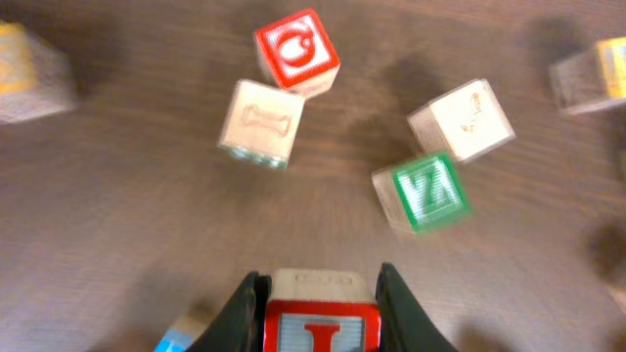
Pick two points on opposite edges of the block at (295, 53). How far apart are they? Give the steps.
Actual size: about 3.9 cm
Opposite edges: (281, 20), (313, 96)
Size in the image = sqrt((313 - 281)^2 + (96 - 20)^2) = 82 px
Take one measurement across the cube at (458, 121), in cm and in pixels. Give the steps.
Actual size: about 3.2 cm
Opposite edges: (445, 95), (476, 156)
Size in the image = sqrt((476 - 445)^2 + (156 - 95)^2) = 68 px
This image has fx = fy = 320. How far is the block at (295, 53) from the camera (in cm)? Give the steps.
Depth = focal length * actual size / size in the image = 320 * 3.9 / 82 = 15.2 cm
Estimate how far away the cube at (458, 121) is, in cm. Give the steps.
Depth = focal length * actual size / size in the image = 320 * 3.2 / 68 = 15.1 cm
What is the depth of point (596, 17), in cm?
19.6
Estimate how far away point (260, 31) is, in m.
0.14
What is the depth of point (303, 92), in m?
0.16
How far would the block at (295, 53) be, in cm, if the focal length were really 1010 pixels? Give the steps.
Depth = focal length * actual size / size in the image = 1010 * 3.9 / 82 = 48.0 cm
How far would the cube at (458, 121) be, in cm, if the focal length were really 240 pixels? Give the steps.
Depth = focal length * actual size / size in the image = 240 * 3.2 / 68 = 11.3 cm
